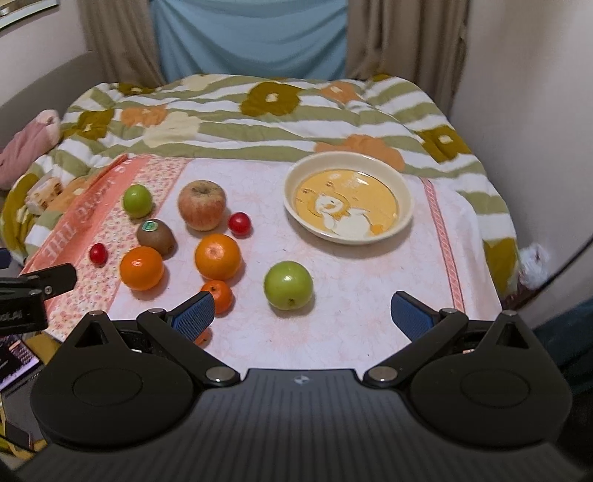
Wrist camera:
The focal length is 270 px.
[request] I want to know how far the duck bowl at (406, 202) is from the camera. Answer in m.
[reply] The camera is 0.403 metres from the duck bowl at (406, 202).
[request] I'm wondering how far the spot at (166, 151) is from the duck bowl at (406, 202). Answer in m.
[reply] That's roughly 0.827 metres.
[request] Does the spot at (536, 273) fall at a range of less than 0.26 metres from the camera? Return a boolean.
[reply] false
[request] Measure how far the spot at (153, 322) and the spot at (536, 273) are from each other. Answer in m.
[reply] They're about 0.979 metres apart.
